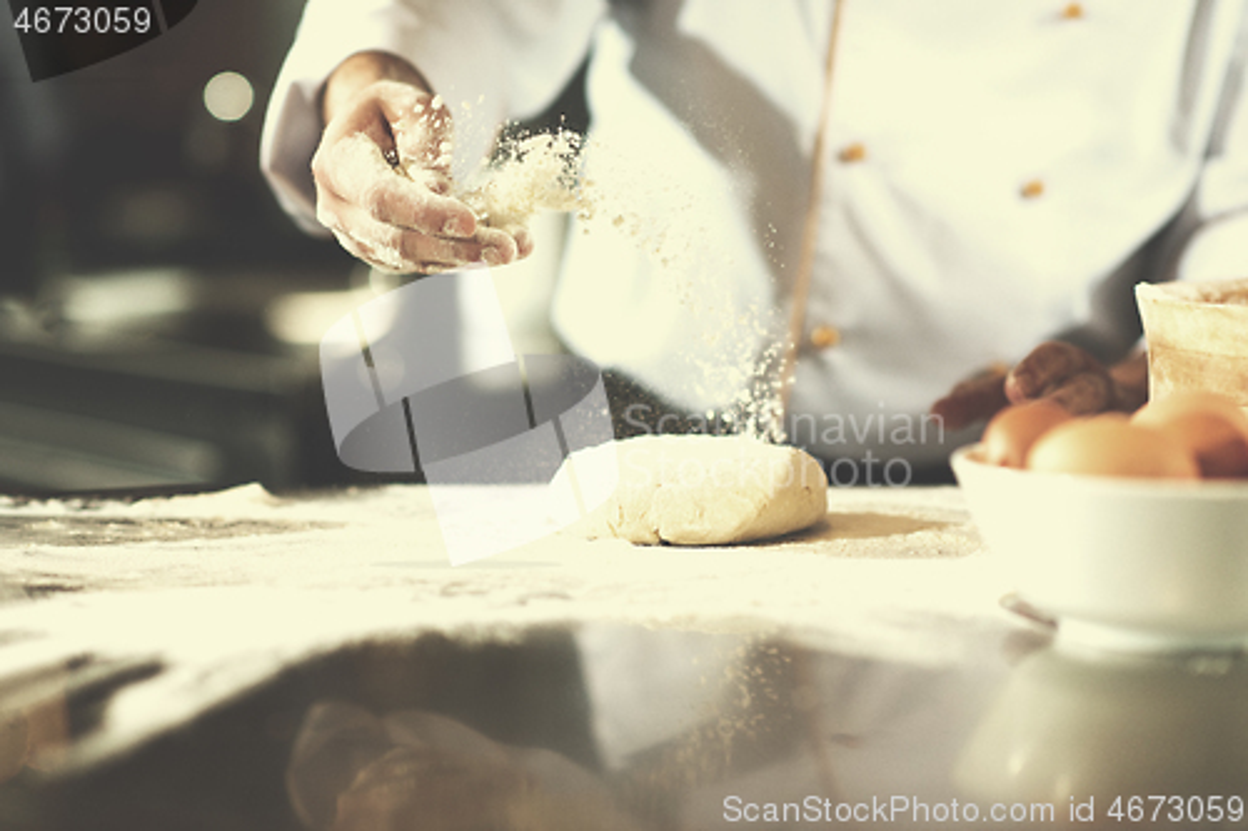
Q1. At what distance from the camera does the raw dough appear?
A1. 71 centimeters.

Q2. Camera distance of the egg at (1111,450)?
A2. 47 centimeters.

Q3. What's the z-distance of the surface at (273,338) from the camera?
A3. 101 centimeters.

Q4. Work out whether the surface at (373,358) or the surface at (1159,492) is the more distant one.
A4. The surface at (373,358).

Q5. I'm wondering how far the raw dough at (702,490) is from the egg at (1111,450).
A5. 28 centimeters.

